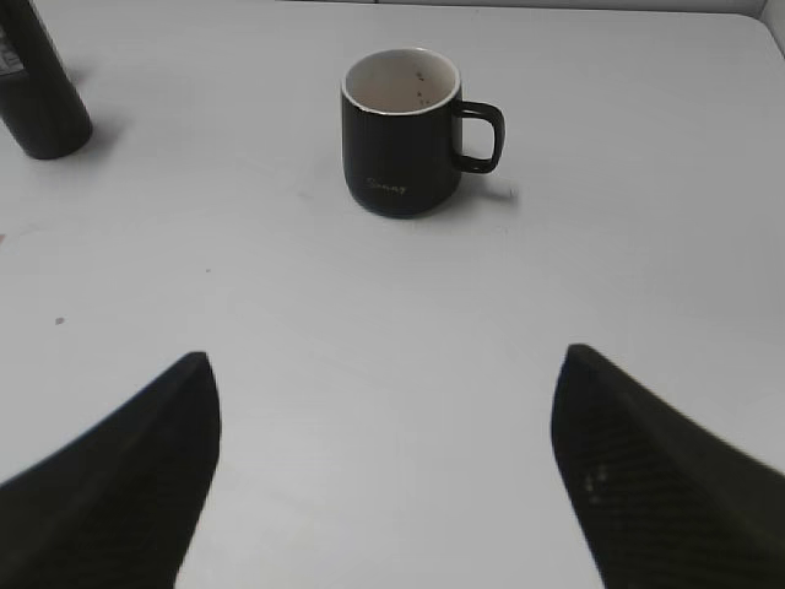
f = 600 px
Along the tool axis, the wine bottle sits beyond the tool tip by 0.372 metres.
The separation between the fingertips and the mug measures 0.298 metres.
The wine bottle is positioned to the gripper's left.
